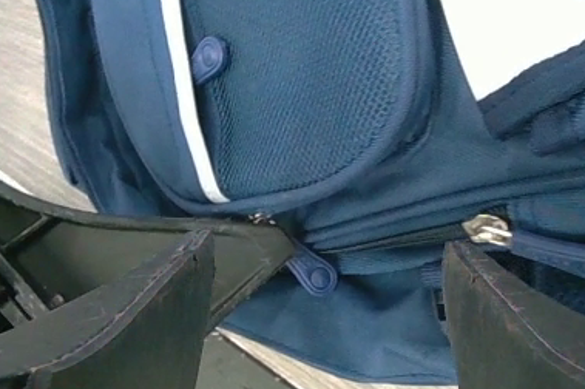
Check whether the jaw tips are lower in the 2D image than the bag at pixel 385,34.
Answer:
yes
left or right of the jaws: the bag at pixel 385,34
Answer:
right
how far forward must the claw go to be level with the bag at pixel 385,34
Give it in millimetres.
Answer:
59 millimeters
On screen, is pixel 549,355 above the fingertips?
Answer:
no
